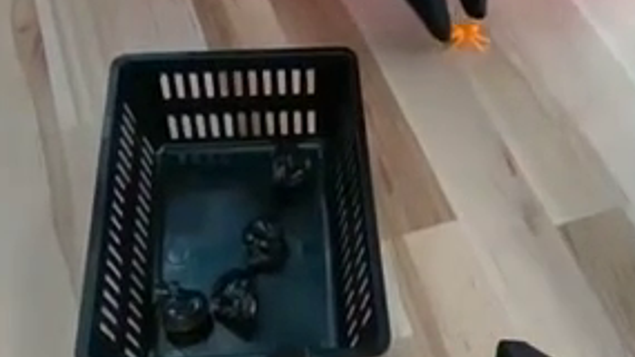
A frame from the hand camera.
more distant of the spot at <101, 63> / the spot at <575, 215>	spot at <101, 63>
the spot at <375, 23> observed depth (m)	0.437
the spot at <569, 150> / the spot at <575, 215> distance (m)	0.041
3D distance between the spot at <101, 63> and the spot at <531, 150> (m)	0.241
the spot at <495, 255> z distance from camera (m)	0.341
